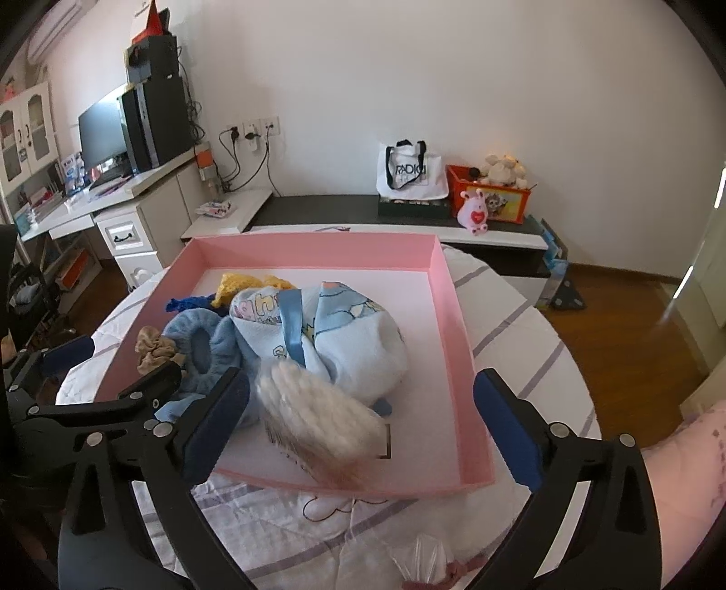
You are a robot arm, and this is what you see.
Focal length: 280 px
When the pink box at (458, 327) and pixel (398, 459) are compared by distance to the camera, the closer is pixel (398, 459).
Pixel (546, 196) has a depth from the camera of 1.183 meters.
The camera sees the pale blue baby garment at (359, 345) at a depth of 0.158 meters.
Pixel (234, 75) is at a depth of 0.878 meters.
